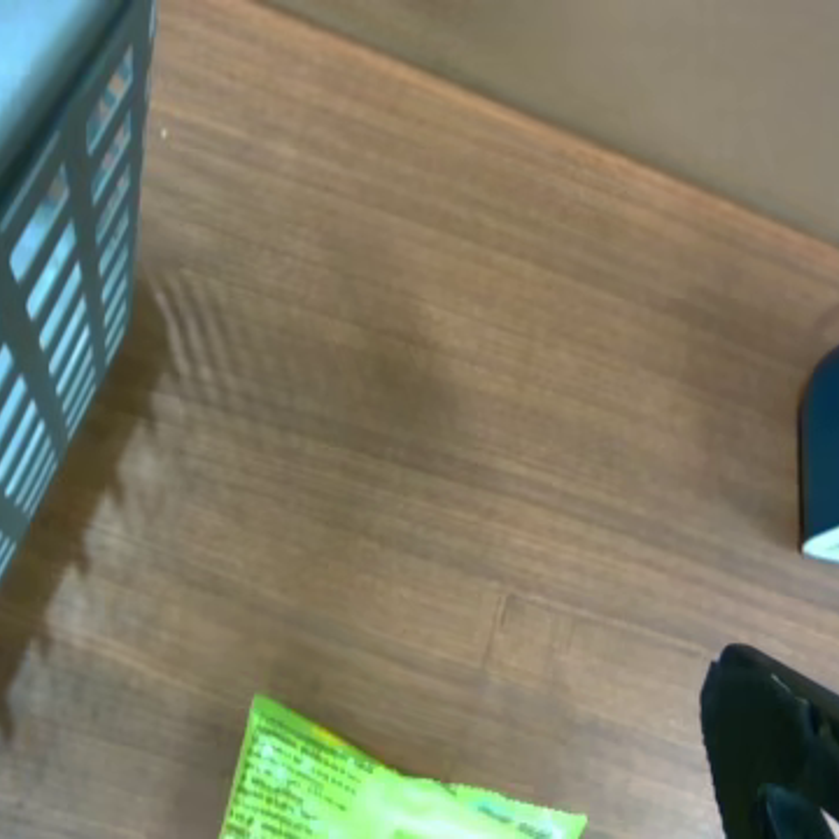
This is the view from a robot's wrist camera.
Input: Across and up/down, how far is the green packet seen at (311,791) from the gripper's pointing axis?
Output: left 0.7 cm and down 20.1 cm
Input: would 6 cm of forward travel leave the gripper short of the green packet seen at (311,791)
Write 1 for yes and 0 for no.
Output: 1
